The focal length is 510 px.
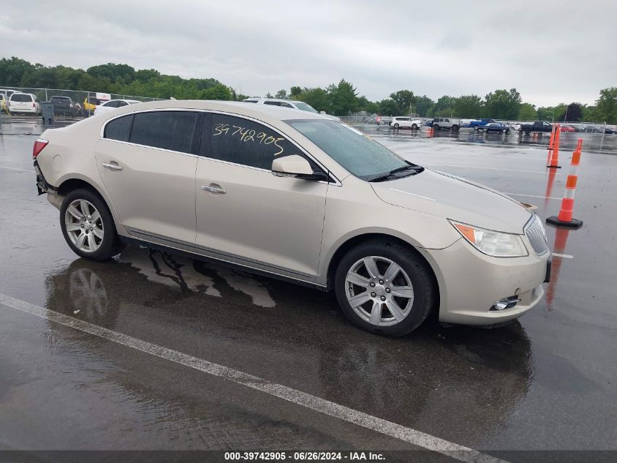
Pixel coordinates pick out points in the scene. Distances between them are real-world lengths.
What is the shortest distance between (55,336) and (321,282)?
2.08 meters

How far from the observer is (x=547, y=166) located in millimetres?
16193

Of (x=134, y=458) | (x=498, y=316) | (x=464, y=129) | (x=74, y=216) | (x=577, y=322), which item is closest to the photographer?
(x=134, y=458)

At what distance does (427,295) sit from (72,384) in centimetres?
250

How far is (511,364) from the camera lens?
371 cm

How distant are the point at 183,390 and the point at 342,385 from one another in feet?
3.36

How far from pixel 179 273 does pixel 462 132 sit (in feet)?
161

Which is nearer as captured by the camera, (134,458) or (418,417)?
(134,458)

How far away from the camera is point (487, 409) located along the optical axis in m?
3.15

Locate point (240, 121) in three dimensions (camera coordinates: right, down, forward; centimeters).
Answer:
(-61, -99, 460)

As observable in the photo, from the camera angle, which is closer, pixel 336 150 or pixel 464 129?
pixel 336 150

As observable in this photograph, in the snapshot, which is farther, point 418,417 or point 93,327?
point 93,327

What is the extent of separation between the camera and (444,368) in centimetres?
363

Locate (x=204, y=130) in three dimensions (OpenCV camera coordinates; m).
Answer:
(-0.97, -0.94, 4.73)

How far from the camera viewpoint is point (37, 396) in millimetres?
3067

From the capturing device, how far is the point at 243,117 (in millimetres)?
4609

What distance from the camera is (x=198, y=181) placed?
4.57 m

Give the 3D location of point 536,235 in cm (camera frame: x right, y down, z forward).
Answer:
(186, 3, 413)

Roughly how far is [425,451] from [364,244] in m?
1.67

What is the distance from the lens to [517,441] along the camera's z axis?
9.31 ft

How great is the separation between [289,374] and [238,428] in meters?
0.67

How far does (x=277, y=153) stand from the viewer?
4367mm

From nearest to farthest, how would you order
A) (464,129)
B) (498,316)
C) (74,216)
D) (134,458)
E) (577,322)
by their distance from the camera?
1. (134,458)
2. (498,316)
3. (577,322)
4. (74,216)
5. (464,129)
